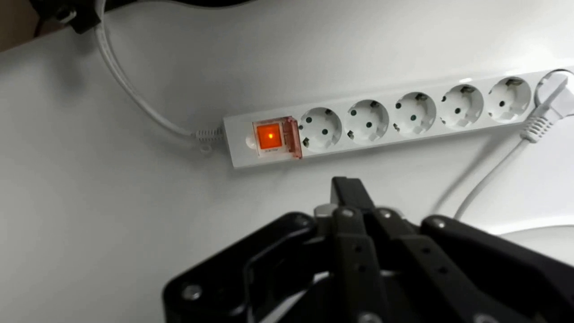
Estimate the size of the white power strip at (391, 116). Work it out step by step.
True size ≈ 28.1 cm
Opposite edges: (227, 143), (532, 94)
Size in pixels = √((532 - 227)² + (143 - 94)²) = 309 px
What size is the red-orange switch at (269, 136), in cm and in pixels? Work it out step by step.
True size ≈ 2.3 cm
Opposite edges: (267, 124), (271, 148)
Size in pixels = √((271 - 267)² + (148 - 124)²) = 24 px
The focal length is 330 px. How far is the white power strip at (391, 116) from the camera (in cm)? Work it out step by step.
Depth = focal length × true size / size in pixels = 330 × 28.1 / 309 = 30.0 cm
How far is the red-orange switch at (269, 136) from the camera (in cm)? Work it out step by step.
Depth = focal length × true size / size in pixels = 330 × 2.3 / 24 = 31.6 cm
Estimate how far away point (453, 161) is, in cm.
35.3
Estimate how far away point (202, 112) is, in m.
0.328
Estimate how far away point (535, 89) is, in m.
0.296
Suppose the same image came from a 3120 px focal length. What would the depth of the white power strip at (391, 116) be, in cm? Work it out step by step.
Depth = focal length × true size / size in pixels = 3120 × 28.1 / 309 = 283.7 cm
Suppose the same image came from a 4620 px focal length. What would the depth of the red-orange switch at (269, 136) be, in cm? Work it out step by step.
Depth = focal length × true size / size in pixels = 4620 × 2.3 / 24 = 442.8 cm
